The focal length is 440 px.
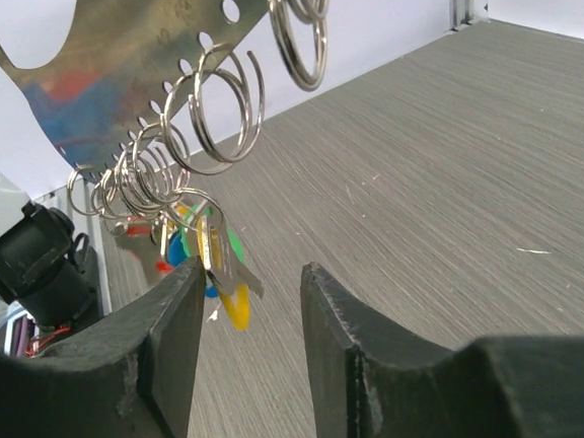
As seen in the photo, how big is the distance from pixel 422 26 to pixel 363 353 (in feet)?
2.861

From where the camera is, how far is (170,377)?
0.095 metres

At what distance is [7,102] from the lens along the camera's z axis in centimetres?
60.4

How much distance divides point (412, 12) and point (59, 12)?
58.7cm

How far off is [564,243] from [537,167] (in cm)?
10.9

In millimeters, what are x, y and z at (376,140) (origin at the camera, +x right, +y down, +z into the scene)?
(109, -102, 580)

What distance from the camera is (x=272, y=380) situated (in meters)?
0.359

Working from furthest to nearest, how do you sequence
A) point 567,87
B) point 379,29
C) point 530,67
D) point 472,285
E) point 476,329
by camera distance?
1. point 379,29
2. point 530,67
3. point 567,87
4. point 472,285
5. point 476,329

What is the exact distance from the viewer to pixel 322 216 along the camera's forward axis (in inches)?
19.50

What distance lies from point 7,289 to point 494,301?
0.422 metres

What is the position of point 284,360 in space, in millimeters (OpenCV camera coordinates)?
(-7, 119, 370)

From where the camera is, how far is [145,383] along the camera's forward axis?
7.4 cm

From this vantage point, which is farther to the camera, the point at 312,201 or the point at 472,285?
the point at 312,201

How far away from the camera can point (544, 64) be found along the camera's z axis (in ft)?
2.018

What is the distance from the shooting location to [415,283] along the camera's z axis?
398 mm

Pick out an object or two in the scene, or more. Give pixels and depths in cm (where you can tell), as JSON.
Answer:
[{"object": "keyring", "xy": [166, 124]}, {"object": "worktop", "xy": [494, 172], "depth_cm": 48.0}, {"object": "keys", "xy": [212, 259]}]

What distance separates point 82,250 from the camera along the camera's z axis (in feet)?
1.757

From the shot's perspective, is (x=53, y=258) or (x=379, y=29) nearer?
(x=53, y=258)
